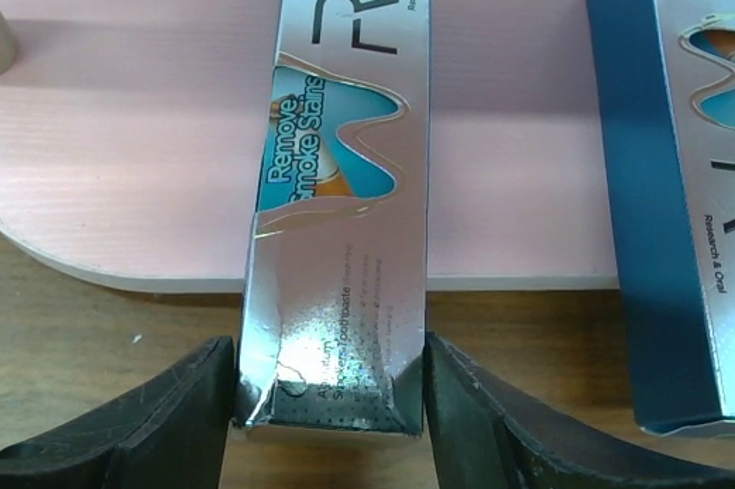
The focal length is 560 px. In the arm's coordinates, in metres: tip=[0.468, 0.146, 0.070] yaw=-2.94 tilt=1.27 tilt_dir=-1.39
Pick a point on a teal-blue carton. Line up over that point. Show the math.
Teal-blue carton: at (679, 4)
Spot straight below the gripper: (326, 348)
Offset right in the picture ~ 0.116 m
Offset up in the picture ~ 0.115 m
Picture right, in the arm's axes = (cos(yaw), sin(yaw)) = (cos(-2.94), sin(-2.94)) = (-0.980, -0.200)
Picture up, in the arm's axes = (-sin(yaw), cos(yaw)) = (0.200, -0.980)
Move = offset right * picture right + offset up * picture up = 0.116 * (-0.980, -0.200) + 0.115 * (0.200, -0.980) = (-0.091, -0.136) m
New position = tip + move = (0.468, 0.146) + (-0.091, -0.136) = (0.377, 0.010) m
Distance to move = sqrt((-0.091)**2 + (-0.136)**2) = 0.164 m
Lined up before moving (within 0.02 m)? 0.164 >= 0.02, so no
